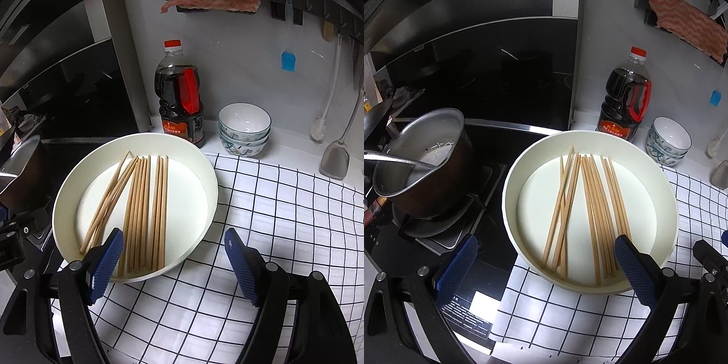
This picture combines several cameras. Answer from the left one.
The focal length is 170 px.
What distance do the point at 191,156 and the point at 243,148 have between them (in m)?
0.112

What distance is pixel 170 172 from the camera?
346mm

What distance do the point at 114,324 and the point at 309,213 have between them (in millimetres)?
413

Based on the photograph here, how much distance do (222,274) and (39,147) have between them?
17.07 inches

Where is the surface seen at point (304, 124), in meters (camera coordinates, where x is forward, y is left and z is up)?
(0.348, -0.318, 0.154)

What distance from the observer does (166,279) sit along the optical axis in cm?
23.8

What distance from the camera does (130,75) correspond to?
13.53 inches

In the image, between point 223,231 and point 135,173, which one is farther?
point 135,173

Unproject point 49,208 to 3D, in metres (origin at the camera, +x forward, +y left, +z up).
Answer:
(0.300, 0.298, -0.056)

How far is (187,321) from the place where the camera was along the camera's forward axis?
0.192 metres

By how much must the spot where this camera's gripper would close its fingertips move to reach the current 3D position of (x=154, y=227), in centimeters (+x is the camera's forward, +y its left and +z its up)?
(14.3, 3.9, -3.0)

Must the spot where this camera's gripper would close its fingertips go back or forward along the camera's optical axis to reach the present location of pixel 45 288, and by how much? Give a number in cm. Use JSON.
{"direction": "back", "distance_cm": 7.3}

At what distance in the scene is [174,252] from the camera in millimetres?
245

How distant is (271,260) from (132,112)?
0.437m

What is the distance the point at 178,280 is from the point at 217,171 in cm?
22.7

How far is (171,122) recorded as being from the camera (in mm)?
354

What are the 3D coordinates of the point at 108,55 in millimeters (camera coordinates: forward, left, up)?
(273, 152, 278)

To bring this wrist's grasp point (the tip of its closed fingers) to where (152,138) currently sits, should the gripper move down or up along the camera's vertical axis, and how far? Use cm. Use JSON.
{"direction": "up", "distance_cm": 13.5}

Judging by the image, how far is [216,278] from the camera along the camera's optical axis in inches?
9.22

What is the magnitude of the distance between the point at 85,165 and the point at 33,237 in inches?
9.30

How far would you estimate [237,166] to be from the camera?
0.353 metres

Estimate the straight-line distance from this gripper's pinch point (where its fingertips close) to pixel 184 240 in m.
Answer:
0.137

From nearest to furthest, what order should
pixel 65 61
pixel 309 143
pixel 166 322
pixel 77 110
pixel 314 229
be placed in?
pixel 166 322 → pixel 314 229 → pixel 65 61 → pixel 309 143 → pixel 77 110

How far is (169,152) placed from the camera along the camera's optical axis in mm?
358

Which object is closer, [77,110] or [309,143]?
[309,143]

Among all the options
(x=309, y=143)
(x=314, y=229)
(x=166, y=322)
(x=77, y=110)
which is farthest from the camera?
(x=77, y=110)

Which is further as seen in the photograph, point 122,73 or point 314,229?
point 122,73
